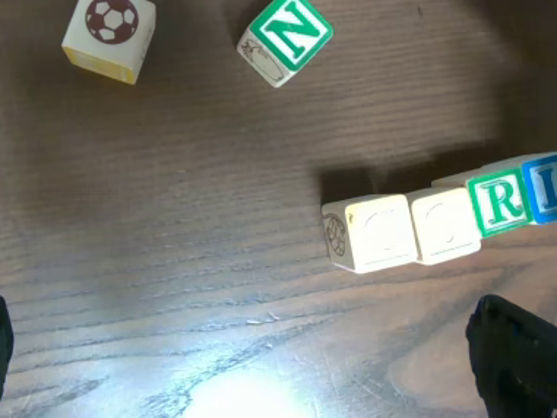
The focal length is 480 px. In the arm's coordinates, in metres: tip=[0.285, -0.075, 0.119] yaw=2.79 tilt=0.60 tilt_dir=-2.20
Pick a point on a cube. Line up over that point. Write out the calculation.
Cube: pixel (110, 31)
Spot straight below the gripper: (181, 260)
Gap right in the image ≈ -0.034 m
Gap up in the image ≈ 0.095 m
Image right, in the arm's axes = (cos(yaw), sin(yaw)) = (cos(2.79), sin(2.79)) = (-0.939, 0.344)
Image up, in the arm's axes = (-sin(yaw), cos(yaw)) = (-0.344, -0.939)
Move = gap right · image right + gap up · image up = -0.034 · (-0.939, 0.344) + 0.095 · (-0.344, -0.939) = (-0.001, -0.101) m
Target = tip + move = (0.285, -0.075) + (-0.001, -0.101) = (0.284, -0.176) m
Distance to move = √((-0.001)² + (-0.101)²) = 0.101 m
Lined up before moving (within 0.02 m)? 0.101 ≥ 0.02, so no
